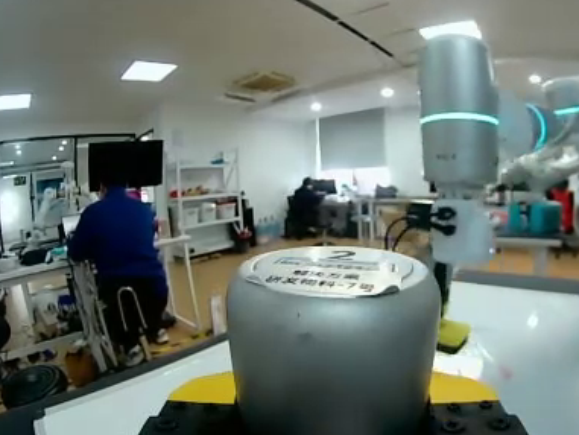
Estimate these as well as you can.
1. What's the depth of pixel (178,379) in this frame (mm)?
about 413 millimeters
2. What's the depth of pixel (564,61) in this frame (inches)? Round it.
about 96 inches
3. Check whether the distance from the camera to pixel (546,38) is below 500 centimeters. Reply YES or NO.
YES
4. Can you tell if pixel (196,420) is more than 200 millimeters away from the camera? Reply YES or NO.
NO
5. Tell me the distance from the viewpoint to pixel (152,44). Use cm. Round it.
about 288 centimeters
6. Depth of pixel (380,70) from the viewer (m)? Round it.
about 4.02 meters
